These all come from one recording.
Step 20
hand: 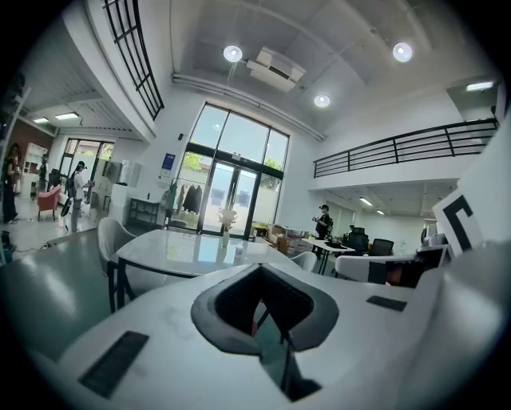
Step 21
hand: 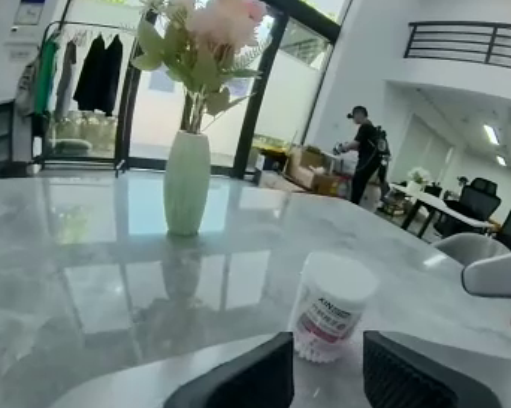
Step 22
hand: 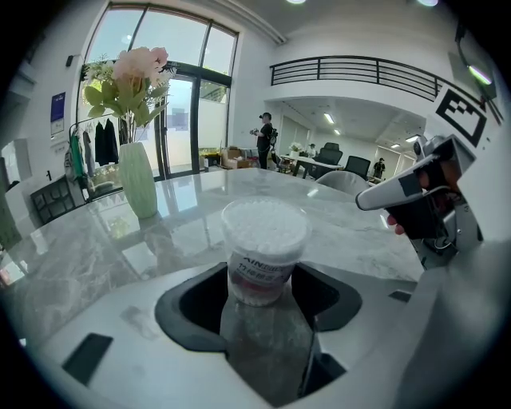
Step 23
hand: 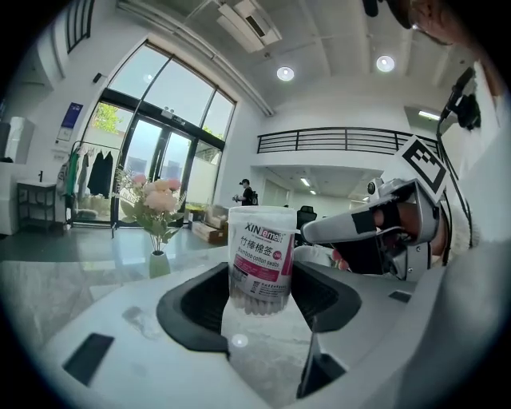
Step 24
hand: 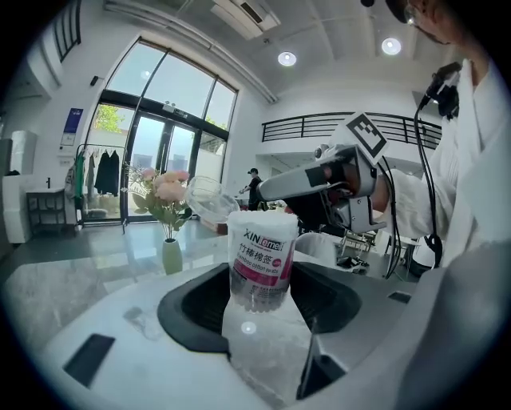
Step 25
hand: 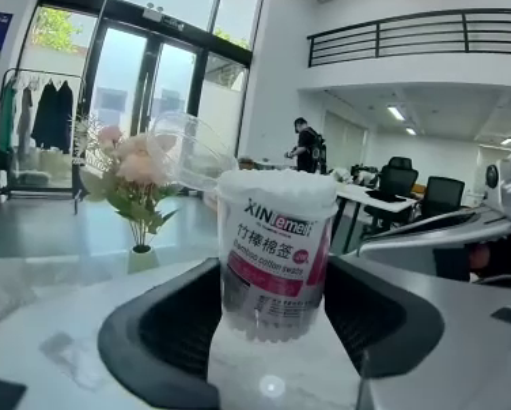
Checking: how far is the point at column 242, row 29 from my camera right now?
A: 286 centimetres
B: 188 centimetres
A
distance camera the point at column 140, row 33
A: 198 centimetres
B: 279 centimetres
A
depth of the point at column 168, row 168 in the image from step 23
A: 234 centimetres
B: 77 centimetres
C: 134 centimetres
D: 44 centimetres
A
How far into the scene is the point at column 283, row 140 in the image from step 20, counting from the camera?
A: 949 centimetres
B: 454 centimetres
B
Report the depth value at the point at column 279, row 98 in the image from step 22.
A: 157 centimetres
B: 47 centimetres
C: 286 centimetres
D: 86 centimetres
C
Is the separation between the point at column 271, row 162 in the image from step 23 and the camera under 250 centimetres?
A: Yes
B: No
B
